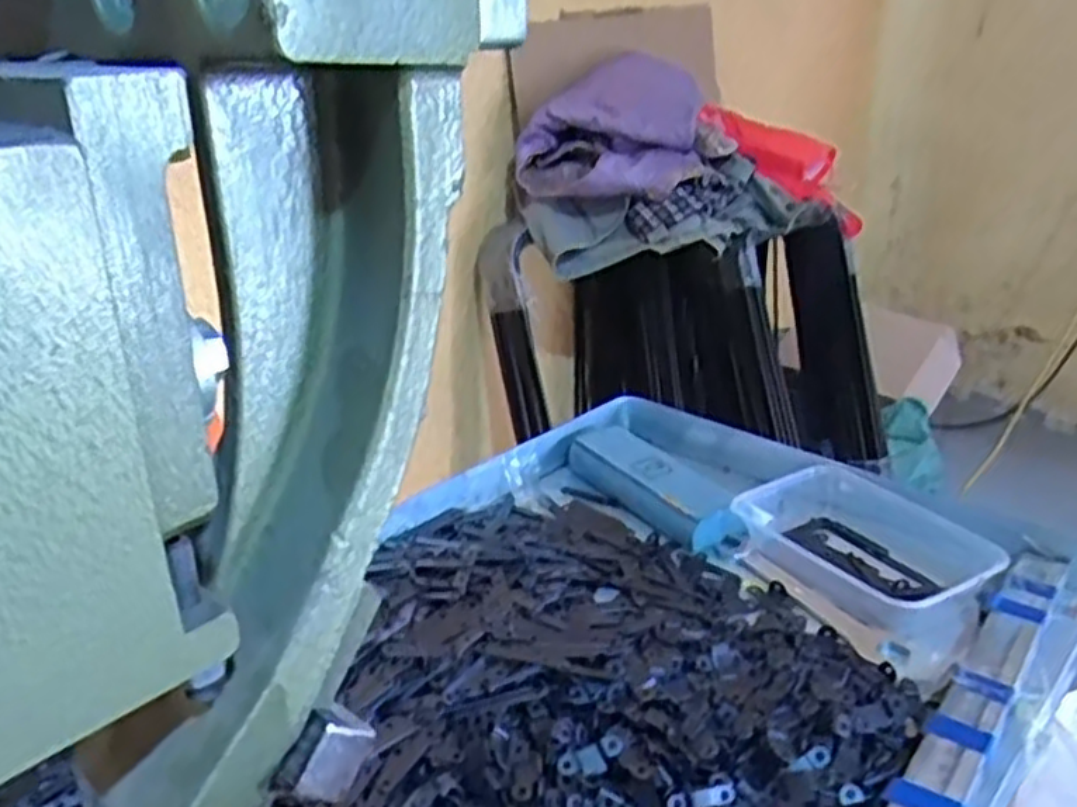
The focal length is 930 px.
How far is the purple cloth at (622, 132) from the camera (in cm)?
153.0
